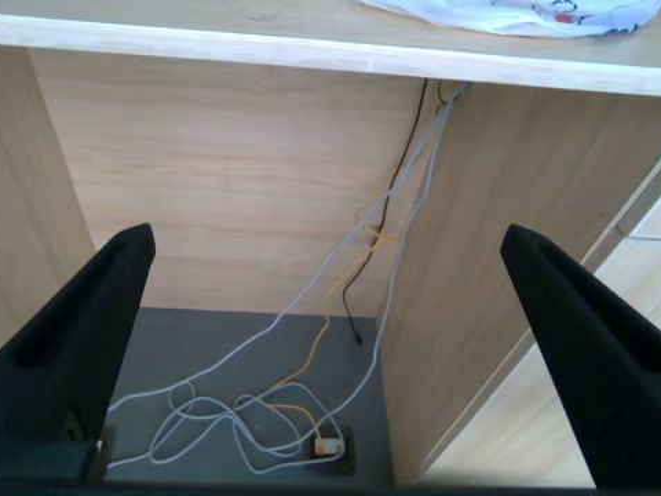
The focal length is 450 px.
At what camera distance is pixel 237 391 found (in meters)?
1.126

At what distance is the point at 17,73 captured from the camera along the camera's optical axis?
73.3cm

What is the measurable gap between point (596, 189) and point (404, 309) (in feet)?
1.994

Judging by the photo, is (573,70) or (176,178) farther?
(176,178)

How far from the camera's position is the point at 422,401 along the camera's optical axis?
0.916m

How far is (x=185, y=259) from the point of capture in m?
1.133

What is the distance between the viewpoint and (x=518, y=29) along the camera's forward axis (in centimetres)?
33.2

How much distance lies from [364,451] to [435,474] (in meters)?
0.236

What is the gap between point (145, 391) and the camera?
1.094 m

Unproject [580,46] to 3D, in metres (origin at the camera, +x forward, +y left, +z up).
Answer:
(0.300, -0.154, 0.124)

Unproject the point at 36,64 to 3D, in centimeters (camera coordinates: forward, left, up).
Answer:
(77.4, 50.8, 31.8)

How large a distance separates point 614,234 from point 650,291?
0.259 feet

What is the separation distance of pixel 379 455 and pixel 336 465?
0.344 feet

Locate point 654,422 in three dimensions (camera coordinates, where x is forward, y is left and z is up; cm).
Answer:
(8.1, -5.4, -2.9)

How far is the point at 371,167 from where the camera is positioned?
3.141ft

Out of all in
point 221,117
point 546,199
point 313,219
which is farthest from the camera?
point 313,219

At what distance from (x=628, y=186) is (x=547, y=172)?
0.129 metres

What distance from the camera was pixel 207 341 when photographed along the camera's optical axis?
47.41 inches

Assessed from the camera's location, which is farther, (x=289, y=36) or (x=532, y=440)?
(x=532, y=440)

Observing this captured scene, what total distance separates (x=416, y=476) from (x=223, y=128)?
779mm

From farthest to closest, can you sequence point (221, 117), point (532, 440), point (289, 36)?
1. point (221, 117)
2. point (532, 440)
3. point (289, 36)

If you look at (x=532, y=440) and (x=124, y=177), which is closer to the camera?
(x=532, y=440)

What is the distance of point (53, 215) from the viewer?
0.868 meters
